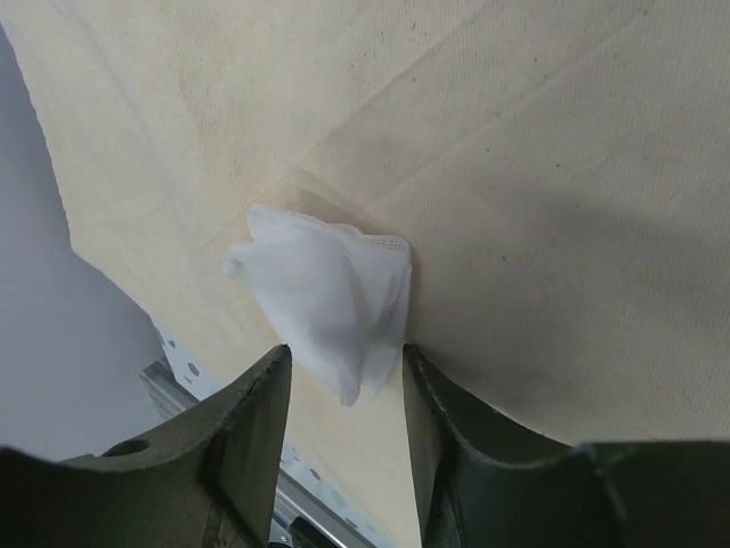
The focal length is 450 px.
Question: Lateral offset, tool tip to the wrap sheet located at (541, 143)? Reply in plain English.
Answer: Measured left/right from the fingertips, the wrap sheet located at (541, 143) sits 42 mm right.

